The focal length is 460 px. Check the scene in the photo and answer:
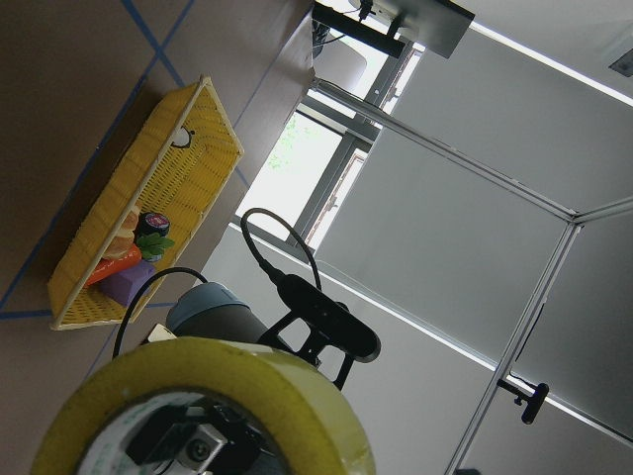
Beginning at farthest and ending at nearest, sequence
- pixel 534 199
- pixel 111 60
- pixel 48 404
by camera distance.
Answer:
pixel 534 199 > pixel 48 404 > pixel 111 60

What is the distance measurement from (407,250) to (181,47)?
2.238 metres

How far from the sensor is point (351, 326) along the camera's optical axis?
317 millimetres

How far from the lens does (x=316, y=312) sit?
327mm

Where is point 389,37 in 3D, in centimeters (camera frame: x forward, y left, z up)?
(112.8, -17.8, 49.7)

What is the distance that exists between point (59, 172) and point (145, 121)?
155mm

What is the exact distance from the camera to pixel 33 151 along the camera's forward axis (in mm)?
482

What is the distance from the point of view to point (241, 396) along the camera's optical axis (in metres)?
0.161

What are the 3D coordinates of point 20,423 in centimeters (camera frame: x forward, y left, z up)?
(75.8, 49.2, -30.5)

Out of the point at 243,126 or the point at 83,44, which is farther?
the point at 243,126

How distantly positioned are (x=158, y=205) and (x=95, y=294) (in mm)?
188

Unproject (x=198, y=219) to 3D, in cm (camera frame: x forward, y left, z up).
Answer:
(88.3, 22.7, 3.9)

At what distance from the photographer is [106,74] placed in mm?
529

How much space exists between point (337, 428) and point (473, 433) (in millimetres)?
1364

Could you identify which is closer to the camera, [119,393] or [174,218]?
[119,393]

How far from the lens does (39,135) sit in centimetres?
47.7

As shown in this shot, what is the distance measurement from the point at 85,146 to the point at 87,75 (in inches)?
3.67

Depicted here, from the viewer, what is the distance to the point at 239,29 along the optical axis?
786mm

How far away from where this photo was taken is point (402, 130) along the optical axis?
139.3 cm

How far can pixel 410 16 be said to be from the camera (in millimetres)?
1049

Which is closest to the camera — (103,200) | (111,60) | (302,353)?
(302,353)

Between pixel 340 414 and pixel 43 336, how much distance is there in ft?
2.176

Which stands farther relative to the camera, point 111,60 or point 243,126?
point 243,126
